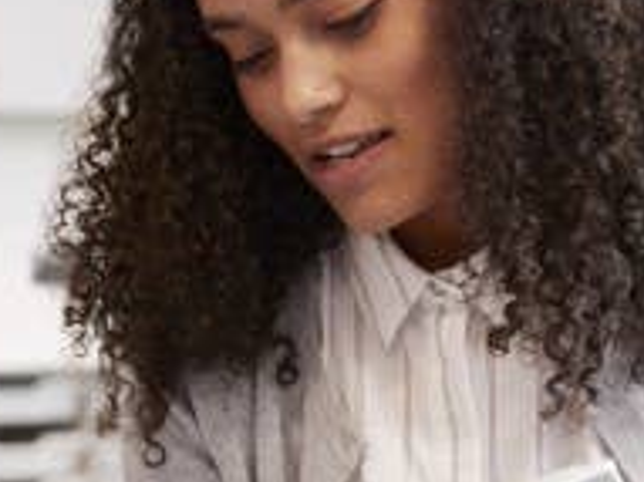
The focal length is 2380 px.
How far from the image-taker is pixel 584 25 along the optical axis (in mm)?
1421

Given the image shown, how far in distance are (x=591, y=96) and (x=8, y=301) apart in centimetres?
360

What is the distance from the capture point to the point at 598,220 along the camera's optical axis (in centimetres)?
140

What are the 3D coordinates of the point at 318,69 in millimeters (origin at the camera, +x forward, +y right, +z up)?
(1350, -2, 97)

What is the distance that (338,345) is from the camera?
1.50 metres

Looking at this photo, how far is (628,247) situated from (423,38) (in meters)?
0.17

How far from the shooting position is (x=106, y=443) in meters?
4.33

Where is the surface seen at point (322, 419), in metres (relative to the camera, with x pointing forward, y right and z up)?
(1.47, 0.00, -0.11)

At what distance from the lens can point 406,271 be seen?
1481 mm

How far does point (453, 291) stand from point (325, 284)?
10cm

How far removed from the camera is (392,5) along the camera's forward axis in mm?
1382

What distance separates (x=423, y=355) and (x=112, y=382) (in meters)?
0.21

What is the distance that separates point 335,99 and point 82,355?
316 millimetres

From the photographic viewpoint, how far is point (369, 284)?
150 centimetres

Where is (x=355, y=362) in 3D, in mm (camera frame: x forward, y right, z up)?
(1490, 21, -76)

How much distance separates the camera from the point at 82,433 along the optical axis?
436cm

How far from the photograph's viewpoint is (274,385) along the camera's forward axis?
1.49 meters

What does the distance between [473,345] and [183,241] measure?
191mm
